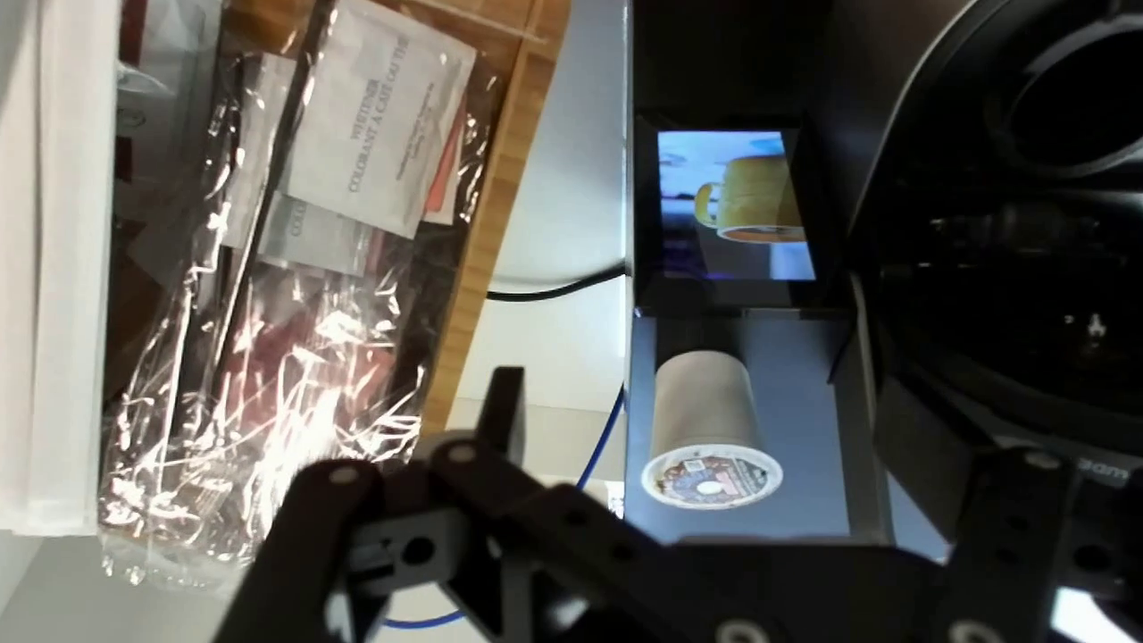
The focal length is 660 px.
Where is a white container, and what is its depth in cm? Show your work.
Location: (708, 471)
Opposite edges: (711, 351), (711, 509)
Span in pixels = 509 − 351 = 158 px
Actual span ≈ 6.0 cm
Distance = focal length × actual span / span in pixels = 660 × 6.0 / 158 = 25.1 cm
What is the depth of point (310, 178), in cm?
20.1
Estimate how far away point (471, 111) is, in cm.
21.1
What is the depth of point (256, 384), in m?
0.206
